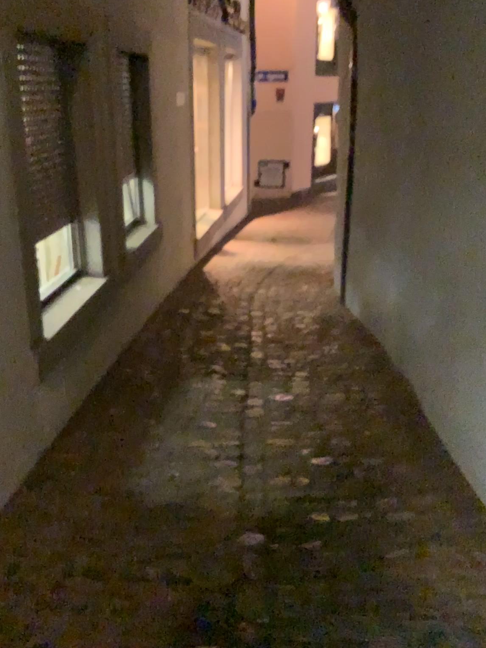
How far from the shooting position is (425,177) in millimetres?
3235

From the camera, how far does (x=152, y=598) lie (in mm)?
1968

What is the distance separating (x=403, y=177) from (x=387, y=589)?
7.55 feet

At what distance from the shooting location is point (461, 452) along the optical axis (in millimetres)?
2670

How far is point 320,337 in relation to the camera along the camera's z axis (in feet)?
14.2

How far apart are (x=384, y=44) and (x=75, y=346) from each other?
2.48 metres

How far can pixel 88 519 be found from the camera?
2.33 meters

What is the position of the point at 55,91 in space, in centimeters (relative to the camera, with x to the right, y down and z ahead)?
(-84, -104, 299)

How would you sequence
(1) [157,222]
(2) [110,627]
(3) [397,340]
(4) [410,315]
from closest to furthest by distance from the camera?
(2) [110,627], (4) [410,315], (3) [397,340], (1) [157,222]

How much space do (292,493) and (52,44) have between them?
2135mm

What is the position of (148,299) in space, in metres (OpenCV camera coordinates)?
(-0.66, -0.17, 4.74)

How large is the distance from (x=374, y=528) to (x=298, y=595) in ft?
1.37

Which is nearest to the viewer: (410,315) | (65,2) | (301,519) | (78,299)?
(301,519)

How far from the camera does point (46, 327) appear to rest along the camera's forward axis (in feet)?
9.45

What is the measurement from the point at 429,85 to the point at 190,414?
6.20 feet

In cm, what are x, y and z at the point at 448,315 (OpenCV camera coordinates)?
(88, -4, 293)

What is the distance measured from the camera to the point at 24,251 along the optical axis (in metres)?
2.48

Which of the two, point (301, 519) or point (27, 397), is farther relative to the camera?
point (27, 397)

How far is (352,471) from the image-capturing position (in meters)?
2.66

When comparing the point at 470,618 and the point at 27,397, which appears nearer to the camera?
the point at 470,618

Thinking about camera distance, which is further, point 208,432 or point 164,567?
point 208,432

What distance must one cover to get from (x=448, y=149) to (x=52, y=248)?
1.81 metres

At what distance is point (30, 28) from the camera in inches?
98.3
